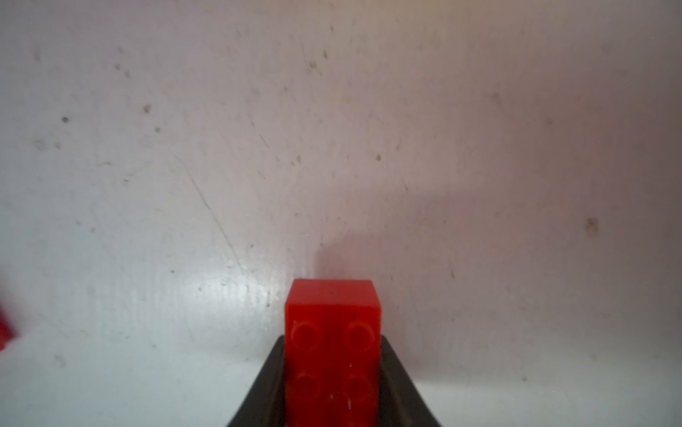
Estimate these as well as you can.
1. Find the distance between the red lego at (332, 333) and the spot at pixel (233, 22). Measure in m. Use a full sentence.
The actual distance between the red lego at (332, 333) and the spot at pixel (233, 22) is close to 0.119 metres.
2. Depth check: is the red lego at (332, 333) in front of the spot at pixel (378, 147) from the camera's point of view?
yes
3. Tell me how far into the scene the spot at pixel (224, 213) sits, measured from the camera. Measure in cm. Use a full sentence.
The estimated depth of the spot at pixel (224, 213) from the camera is 10.8 centimetres.
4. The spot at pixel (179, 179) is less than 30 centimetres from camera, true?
yes
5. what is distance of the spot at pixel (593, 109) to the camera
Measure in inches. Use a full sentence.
Relative to the camera, the spot at pixel (593, 109) sits at a depth of 3.7 inches.
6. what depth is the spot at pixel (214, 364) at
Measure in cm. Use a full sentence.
The camera is separated from the spot at pixel (214, 364) by 11.8 centimetres.
